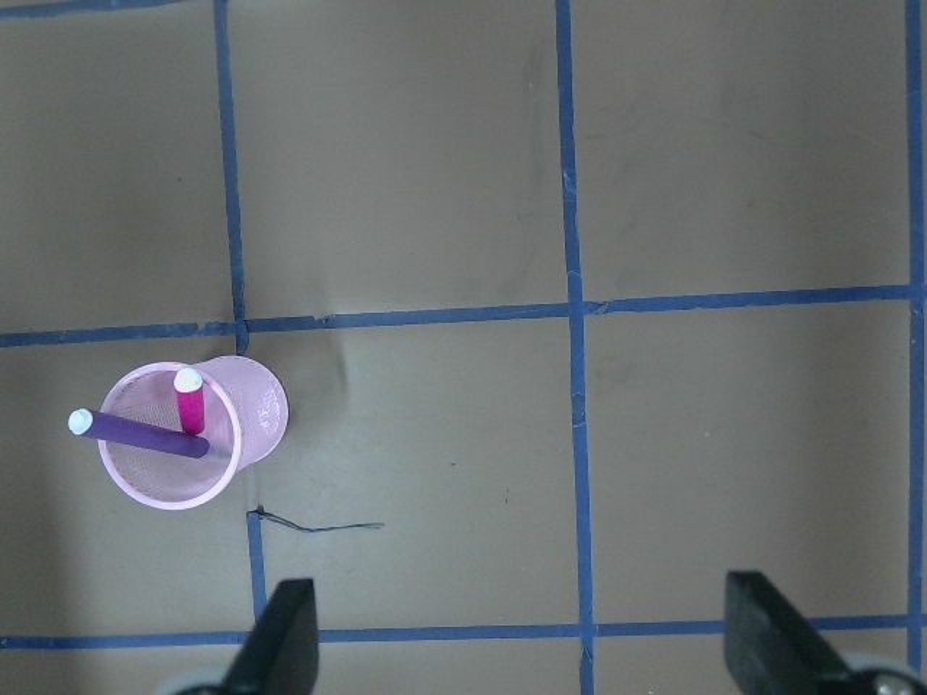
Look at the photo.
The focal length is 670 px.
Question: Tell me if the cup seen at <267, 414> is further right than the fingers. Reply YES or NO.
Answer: NO

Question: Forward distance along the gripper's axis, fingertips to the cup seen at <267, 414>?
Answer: 30.2 centimetres

